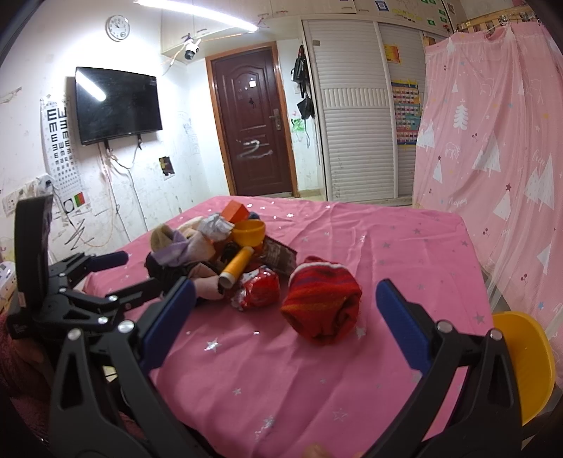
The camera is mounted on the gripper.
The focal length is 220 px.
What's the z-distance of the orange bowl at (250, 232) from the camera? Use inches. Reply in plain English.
Looking through the camera, the orange bowl at (250, 232) is about 9.4 in away.
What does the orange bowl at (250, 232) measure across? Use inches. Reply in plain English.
The real-world width of the orange bowl at (250, 232) is close to 1.5 in.
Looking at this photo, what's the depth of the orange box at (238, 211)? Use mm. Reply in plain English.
The orange box at (238, 211) sits 269 mm from the camera.
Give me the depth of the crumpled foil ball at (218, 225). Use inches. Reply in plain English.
In this image, the depth of the crumpled foil ball at (218, 225) is roughly 9.3 in.
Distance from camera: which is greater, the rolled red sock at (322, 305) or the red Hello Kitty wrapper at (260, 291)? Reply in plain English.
Of the rolled red sock at (322, 305) and the red Hello Kitty wrapper at (260, 291), the camera is farther from the red Hello Kitty wrapper.
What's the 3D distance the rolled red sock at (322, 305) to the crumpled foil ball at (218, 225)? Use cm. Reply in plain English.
The Euclidean distance from the rolled red sock at (322, 305) to the crumpled foil ball at (218, 225) measures 14.7 cm.
